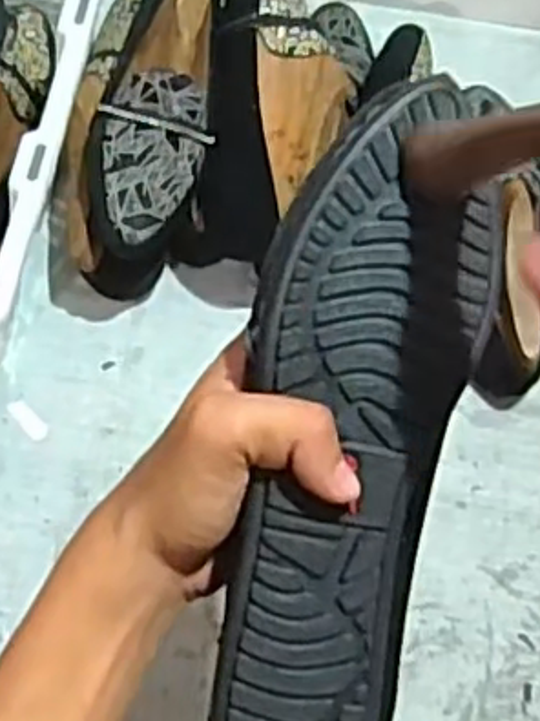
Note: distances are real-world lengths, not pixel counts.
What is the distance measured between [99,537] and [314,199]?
0.141 m

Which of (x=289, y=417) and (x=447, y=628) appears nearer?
(x=289, y=417)

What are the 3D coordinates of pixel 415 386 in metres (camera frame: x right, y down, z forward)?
(0.050, 0.008, 0.376)

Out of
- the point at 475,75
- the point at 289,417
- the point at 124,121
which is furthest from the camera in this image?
the point at 475,75

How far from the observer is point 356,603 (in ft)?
1.228

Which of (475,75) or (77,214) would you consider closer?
(77,214)

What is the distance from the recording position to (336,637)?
0.373 meters

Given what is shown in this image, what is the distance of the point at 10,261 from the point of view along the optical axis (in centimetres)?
61.0

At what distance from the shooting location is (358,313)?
0.372 m

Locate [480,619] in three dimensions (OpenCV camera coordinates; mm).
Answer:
(135, 166, 727)

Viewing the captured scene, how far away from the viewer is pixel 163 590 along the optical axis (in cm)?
38.8

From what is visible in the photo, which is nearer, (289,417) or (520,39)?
(289,417)

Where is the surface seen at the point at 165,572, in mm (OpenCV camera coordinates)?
(-38, 75, 384)

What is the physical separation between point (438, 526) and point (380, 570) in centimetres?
37.3

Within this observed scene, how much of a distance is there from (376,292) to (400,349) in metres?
0.021

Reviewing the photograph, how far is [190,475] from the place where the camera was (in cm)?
35.8

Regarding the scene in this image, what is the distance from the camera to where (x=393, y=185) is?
37.2 cm

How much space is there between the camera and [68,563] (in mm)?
381

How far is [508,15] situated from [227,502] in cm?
65.4

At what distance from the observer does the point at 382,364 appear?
37.3cm

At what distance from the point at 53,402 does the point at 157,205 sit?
16.3 centimetres

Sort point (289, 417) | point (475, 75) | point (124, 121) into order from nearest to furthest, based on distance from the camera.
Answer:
point (289, 417), point (124, 121), point (475, 75)

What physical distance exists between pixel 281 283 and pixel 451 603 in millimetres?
418
